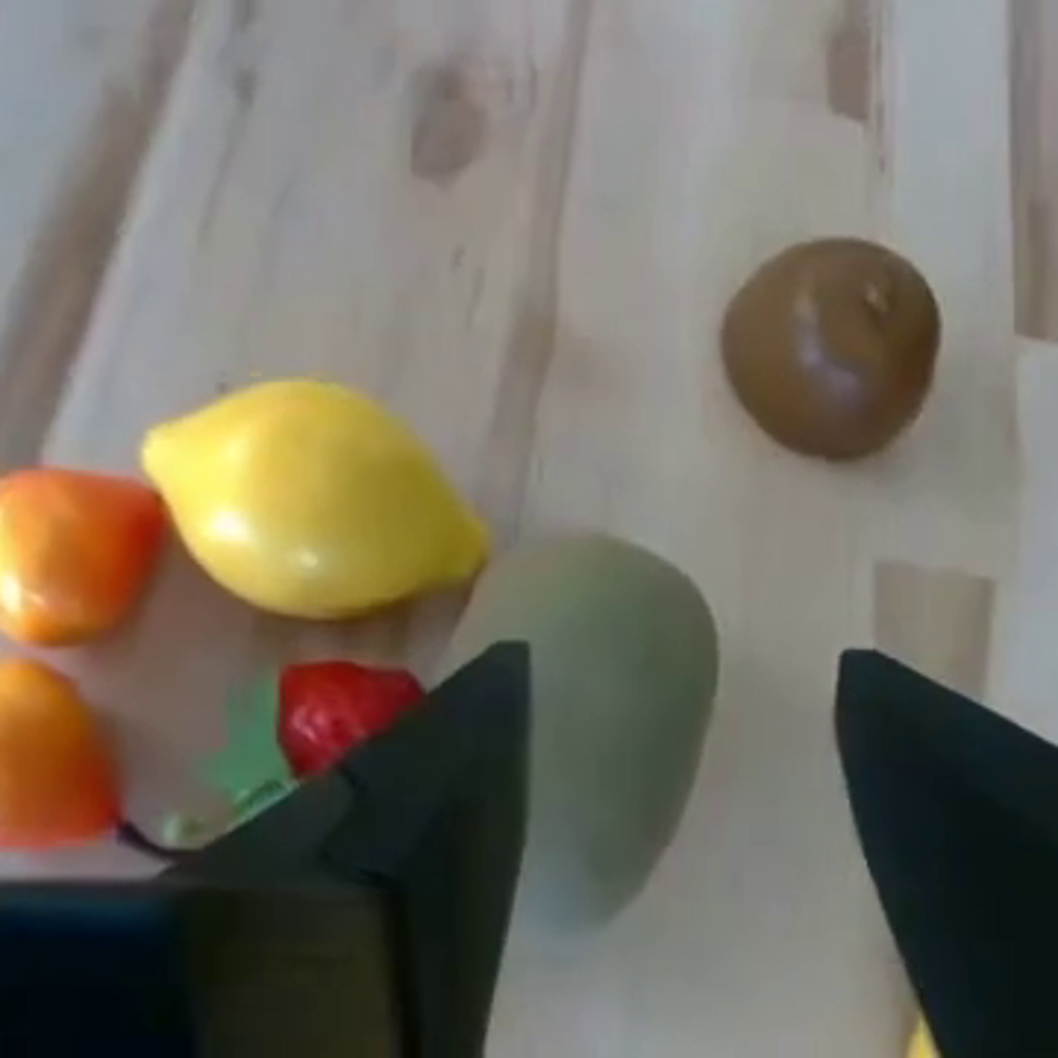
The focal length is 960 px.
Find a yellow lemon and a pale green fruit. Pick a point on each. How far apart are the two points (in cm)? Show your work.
Yellow lemon: at (310, 498), depth: about 16.4 cm
Pale green fruit: at (598, 692), depth: about 15.2 cm
Gap across the image: about 5.9 cm
Depth gap = 16.4 - 15.2 = 1.2 cm
Distance = sqrt(gap across the image^2 + depth gap^2) = sqrt(5.9^2 + 1.2^2) = 6.0 cm
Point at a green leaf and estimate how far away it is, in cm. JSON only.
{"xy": [251, 747], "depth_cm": 15.8}
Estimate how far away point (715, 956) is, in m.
0.19
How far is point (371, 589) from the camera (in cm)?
16.8
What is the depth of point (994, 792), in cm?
7.1
